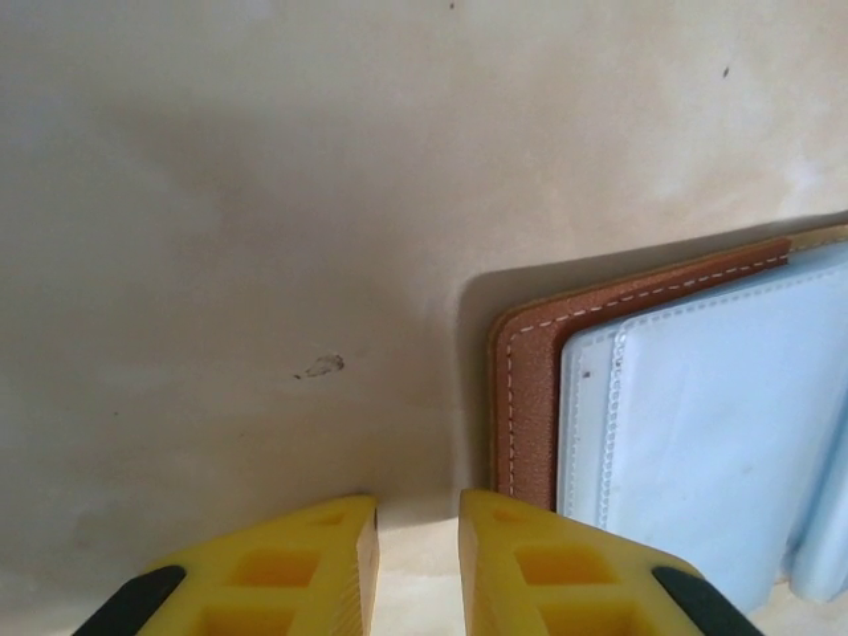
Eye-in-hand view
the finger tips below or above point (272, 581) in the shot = Above
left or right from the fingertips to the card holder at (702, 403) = Right
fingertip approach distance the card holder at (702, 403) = 0.7 cm
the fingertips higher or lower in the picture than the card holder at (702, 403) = Lower
